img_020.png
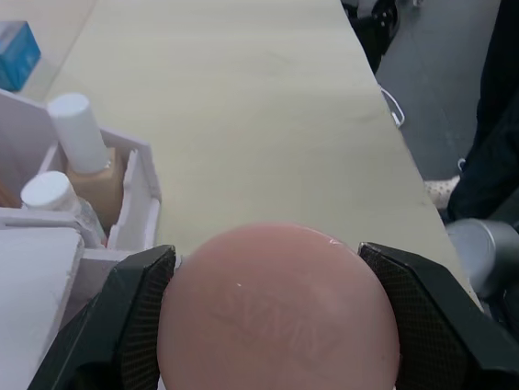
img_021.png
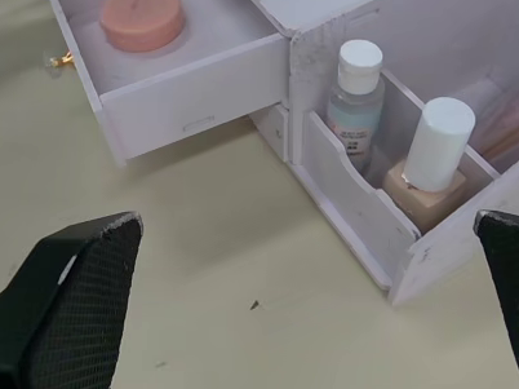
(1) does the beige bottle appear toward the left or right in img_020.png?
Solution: left
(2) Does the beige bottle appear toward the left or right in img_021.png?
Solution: right
